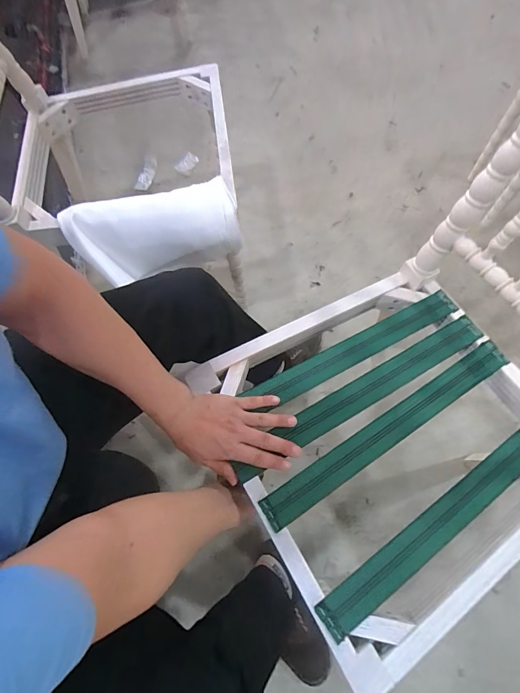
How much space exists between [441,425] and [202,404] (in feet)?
2.389

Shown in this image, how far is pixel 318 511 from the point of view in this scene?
87.7 cm

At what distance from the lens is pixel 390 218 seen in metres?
1.220

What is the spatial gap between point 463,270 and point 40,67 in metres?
1.953

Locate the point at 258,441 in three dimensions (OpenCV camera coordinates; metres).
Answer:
(-0.003, 0.136, 0.503)

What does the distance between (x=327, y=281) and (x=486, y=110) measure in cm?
100.1

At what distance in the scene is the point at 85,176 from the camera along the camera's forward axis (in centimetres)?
126.6

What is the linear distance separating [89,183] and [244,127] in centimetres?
65.2

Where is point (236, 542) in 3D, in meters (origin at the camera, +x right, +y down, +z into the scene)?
(-0.055, 0.470, 0.840)

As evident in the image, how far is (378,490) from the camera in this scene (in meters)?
0.896

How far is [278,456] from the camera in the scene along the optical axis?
502mm

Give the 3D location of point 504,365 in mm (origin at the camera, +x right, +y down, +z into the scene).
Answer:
(392, 30, 564)

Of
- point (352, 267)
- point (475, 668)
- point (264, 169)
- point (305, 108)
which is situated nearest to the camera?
point (475, 668)

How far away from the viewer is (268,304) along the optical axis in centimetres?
107.2

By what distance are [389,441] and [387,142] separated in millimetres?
1280

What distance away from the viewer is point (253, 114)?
144.2cm

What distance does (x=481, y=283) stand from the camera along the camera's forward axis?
1.039 m

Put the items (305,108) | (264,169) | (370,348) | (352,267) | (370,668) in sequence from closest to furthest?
(370,668), (370,348), (352,267), (264,169), (305,108)

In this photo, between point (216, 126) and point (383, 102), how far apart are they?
103.2 centimetres

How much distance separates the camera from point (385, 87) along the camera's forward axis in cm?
148.4

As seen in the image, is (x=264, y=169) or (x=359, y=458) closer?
(x=359, y=458)

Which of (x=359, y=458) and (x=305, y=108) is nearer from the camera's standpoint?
(x=359, y=458)

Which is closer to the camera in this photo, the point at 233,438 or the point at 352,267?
the point at 233,438
